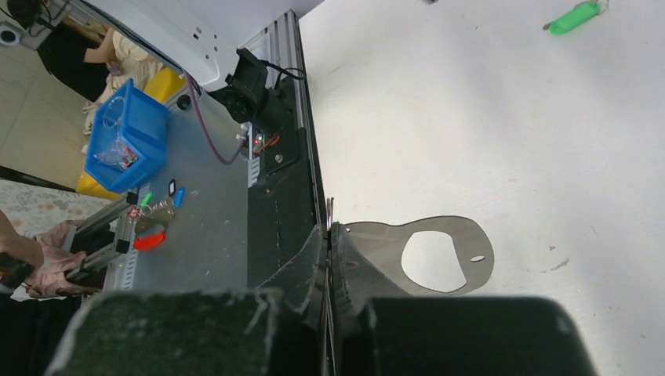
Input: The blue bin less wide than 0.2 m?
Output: No
